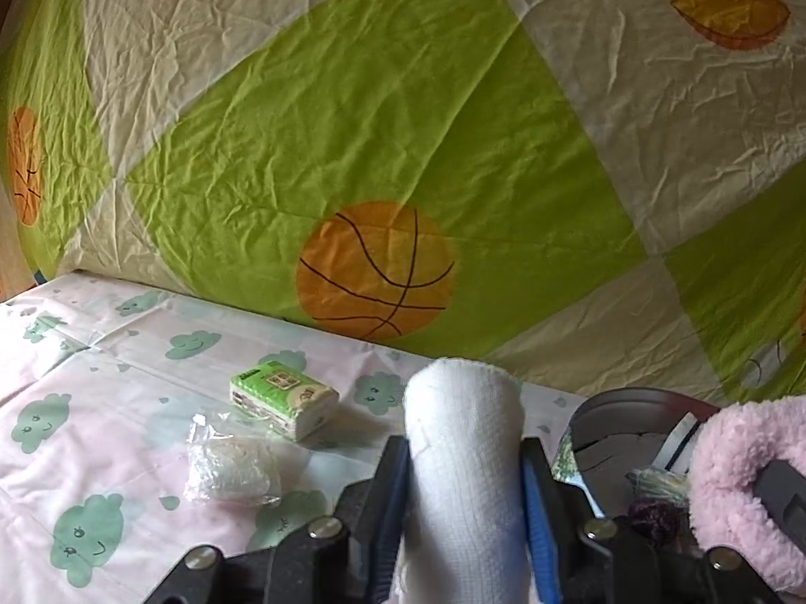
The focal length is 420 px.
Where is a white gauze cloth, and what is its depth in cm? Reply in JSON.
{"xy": [465, 576], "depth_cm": 8.6}
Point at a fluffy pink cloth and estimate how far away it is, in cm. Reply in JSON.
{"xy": [796, 431], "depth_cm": 11.3}
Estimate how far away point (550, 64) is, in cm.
28.6
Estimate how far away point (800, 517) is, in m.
0.093
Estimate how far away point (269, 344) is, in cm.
37.9
